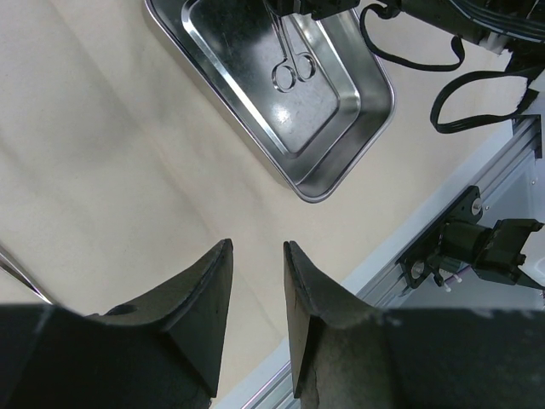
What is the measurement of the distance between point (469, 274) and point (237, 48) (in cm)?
56.9

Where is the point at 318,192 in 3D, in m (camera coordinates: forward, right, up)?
(0.335, 0.048, 0.016)

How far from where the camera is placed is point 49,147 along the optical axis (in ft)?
0.798

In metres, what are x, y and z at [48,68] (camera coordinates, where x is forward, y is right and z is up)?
(0.233, -0.156, 0.098)

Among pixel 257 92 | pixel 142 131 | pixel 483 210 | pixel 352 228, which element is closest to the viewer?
pixel 142 131

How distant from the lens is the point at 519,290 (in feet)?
2.449

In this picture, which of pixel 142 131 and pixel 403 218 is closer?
pixel 142 131

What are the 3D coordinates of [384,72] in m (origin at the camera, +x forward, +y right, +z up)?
(0.353, 0.121, 0.144)

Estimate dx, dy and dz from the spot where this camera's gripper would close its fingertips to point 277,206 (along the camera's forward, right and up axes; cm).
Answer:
(20.8, 1.2, 1.9)

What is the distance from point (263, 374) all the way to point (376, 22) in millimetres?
429

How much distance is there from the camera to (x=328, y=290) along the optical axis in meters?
0.089

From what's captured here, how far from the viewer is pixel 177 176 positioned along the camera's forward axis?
0.971 ft

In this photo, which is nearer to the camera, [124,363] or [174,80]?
[124,363]

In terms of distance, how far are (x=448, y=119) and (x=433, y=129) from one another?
0.112 feet

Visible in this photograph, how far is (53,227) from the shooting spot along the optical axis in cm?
25.6

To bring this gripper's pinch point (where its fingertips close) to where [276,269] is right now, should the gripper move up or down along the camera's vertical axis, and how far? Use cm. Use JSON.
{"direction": "down", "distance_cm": 5.1}

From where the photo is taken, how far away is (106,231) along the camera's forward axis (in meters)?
0.276

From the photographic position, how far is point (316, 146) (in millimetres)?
366

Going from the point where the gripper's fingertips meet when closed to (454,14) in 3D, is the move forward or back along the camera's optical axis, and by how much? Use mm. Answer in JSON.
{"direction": "forward", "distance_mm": 22}

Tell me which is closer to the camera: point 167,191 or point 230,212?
point 167,191

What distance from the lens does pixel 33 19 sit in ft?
0.732

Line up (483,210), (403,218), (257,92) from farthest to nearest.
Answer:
(483,210)
(403,218)
(257,92)

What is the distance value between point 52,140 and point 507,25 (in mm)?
291

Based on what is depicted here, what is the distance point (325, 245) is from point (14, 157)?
31.3 cm

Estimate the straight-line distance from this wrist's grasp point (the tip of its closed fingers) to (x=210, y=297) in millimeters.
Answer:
58

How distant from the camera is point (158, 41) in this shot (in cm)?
26.4

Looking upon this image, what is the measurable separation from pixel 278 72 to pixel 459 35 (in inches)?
6.95
